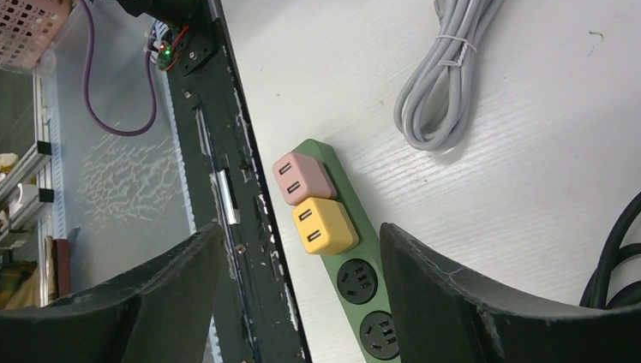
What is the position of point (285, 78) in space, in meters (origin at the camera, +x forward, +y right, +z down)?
(0.415, -0.039, -0.115)

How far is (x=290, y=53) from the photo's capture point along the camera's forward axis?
0.42 m

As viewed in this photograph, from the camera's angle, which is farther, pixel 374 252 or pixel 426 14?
pixel 426 14

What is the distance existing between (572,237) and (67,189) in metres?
0.77

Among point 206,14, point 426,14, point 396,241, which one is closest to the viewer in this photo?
point 396,241

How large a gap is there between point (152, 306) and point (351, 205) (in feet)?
0.84

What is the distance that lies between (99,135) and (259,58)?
0.37 metres

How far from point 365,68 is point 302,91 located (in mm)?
75

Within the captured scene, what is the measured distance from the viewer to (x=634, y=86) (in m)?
0.25

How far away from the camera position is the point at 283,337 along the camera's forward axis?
36.8 cm

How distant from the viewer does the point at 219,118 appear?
464mm

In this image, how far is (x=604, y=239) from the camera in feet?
0.81

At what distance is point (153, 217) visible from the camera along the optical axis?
511 millimetres

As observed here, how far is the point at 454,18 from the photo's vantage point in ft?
0.92

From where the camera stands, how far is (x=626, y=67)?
25.3 cm

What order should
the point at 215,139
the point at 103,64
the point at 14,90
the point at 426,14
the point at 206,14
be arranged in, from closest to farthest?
1. the point at 426,14
2. the point at 215,139
3. the point at 206,14
4. the point at 103,64
5. the point at 14,90

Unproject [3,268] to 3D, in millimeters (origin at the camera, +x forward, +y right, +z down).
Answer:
(880, -795, 218)

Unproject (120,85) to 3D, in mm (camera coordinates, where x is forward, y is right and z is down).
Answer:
(615, -341, -164)

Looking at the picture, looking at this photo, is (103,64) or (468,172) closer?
(468,172)

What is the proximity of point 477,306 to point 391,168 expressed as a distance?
267mm

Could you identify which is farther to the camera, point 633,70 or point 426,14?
point 426,14

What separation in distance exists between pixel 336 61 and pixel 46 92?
29.64 inches

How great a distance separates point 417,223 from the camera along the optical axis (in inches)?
12.31
